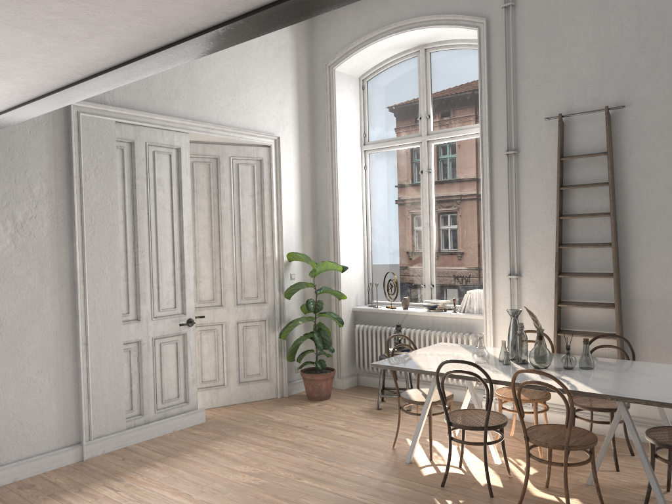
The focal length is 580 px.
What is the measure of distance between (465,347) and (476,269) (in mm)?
1443

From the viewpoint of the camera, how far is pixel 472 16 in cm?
561

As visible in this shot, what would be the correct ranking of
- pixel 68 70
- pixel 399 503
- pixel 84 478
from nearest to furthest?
pixel 68 70 → pixel 399 503 → pixel 84 478

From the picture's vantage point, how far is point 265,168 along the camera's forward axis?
6.44 m

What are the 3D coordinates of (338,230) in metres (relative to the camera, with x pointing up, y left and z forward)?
(0.31, -0.03, 6.80)

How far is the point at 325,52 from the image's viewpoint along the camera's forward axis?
6841 mm

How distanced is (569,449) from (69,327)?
3.79 metres

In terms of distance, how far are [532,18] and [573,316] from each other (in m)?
2.72

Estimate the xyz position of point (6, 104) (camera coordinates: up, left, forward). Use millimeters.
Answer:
(777, 1682, 2969)

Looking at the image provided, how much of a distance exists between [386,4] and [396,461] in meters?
4.65

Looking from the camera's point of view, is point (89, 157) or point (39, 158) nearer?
point (39, 158)

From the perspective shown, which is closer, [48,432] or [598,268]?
[48,432]

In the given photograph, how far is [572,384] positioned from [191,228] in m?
3.67

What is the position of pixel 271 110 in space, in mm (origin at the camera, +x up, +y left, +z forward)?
(1626, 718, 6463)

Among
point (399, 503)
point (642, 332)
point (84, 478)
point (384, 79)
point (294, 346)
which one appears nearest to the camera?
point (399, 503)

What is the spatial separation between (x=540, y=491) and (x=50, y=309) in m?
3.86

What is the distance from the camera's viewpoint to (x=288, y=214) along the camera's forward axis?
262 inches

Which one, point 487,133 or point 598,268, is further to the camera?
point 487,133

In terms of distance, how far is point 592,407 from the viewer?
4.29 m

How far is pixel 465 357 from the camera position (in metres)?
4.61

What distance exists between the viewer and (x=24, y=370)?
4423 millimetres

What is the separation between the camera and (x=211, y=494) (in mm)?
4020

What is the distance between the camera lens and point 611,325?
4.95m
